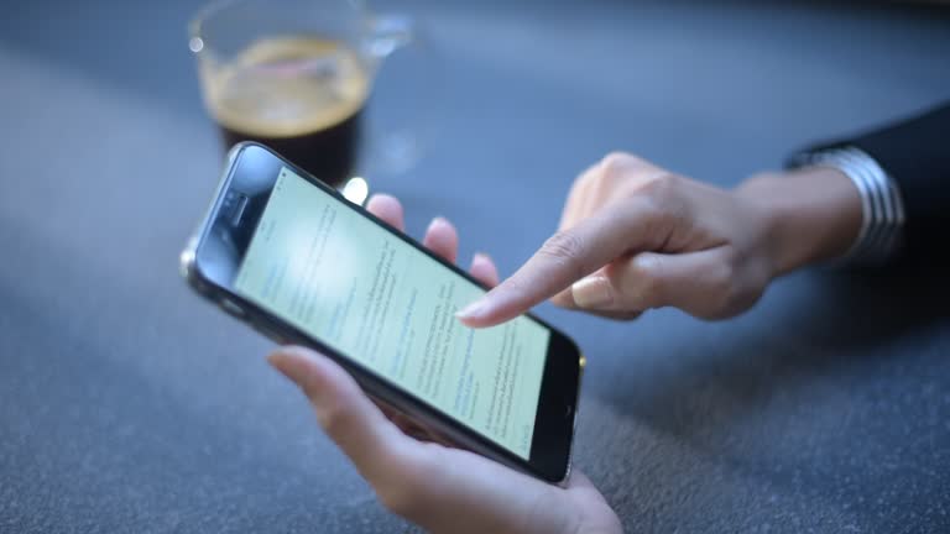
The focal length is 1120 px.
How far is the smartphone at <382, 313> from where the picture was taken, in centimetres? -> The camera is 34.7 centimetres from the smartphone at <382, 313>.
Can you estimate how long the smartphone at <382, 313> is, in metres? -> My estimate is 0.133 metres.
